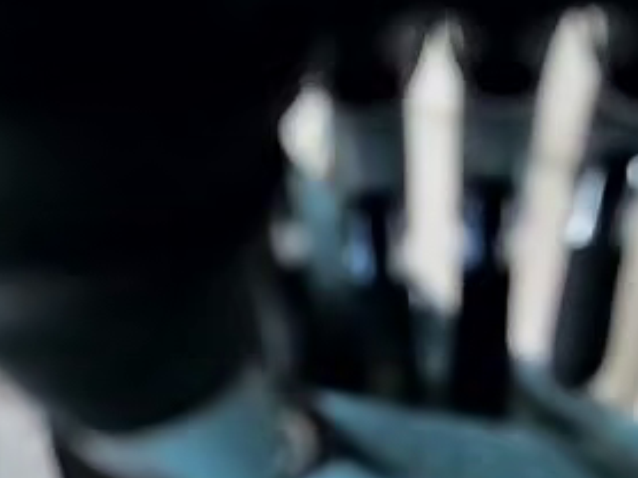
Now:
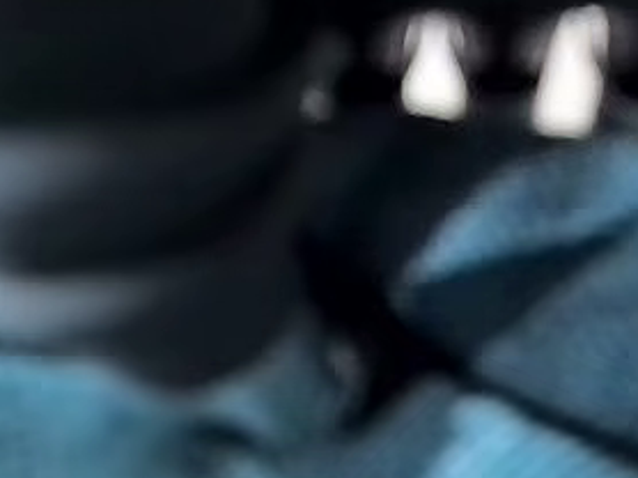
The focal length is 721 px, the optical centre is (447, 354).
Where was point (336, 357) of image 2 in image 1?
on the gripper
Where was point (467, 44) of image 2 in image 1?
on the gripper
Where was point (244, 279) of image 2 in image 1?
on the gripper
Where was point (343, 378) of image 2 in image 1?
on the gripper
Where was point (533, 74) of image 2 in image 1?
on the gripper
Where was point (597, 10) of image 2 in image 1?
on the gripper
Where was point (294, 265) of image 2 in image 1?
on the gripper
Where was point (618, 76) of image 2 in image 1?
on the gripper
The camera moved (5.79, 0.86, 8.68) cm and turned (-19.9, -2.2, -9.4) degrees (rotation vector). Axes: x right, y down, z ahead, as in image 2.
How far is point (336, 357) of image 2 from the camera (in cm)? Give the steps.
Match in image 1: it moves with the camera, so can't triangulate
Depth ≈ 7.9 cm
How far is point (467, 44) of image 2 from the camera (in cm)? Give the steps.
Match in image 1: it moves with the camera, so can't triangulate
Depth ≈ 8.4 cm
